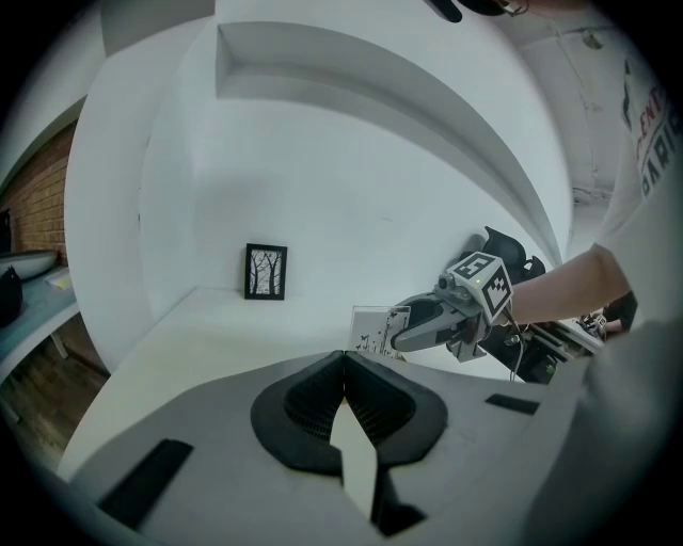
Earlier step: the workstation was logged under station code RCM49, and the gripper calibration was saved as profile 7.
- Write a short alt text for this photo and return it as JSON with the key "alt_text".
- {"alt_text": "Fisheye view over a gripper's black fingers toward a white surface, with a person's arm and a second gripper at the right"}
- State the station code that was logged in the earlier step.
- The station code logged earlier was RCM49.
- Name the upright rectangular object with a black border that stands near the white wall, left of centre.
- It is a framed picture of bare trees.
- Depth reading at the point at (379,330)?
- 20.7 cm
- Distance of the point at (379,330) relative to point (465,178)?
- 75.6 cm
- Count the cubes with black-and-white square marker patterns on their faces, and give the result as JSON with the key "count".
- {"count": 1}
